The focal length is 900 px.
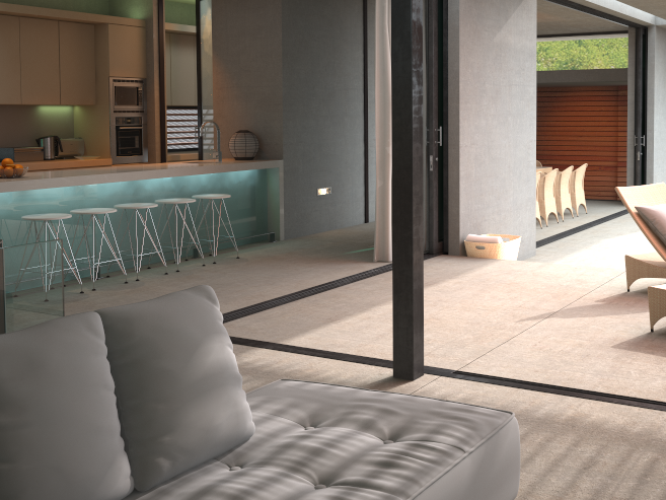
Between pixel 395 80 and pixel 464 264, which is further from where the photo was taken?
pixel 464 264

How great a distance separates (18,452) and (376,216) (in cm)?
646

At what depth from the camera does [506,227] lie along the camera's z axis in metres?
9.97

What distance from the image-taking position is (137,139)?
35.8 ft

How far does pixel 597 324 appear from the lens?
603 cm

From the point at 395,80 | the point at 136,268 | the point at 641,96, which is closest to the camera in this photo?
the point at 395,80

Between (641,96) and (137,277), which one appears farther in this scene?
(641,96)

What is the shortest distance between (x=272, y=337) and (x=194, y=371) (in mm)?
3203

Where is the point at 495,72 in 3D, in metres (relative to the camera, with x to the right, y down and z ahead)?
(1.74, -1.90, 9.43)

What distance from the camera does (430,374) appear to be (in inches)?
192

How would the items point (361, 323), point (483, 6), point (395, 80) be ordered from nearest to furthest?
point (395, 80)
point (361, 323)
point (483, 6)

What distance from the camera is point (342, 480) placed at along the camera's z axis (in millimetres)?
2530

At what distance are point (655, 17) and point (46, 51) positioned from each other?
10.6 metres

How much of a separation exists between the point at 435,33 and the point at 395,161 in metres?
4.36

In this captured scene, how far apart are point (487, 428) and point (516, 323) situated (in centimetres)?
329

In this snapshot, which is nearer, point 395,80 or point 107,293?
point 395,80

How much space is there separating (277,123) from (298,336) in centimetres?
458

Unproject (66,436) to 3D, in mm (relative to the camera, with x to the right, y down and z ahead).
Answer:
(-641, 445, 2243)

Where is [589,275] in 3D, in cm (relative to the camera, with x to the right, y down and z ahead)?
(225, 22, 781)

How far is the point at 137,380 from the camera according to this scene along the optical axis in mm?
2520

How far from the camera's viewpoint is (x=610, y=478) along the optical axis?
11.4ft

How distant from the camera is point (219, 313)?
2.83m

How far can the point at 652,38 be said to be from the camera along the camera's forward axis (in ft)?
50.6
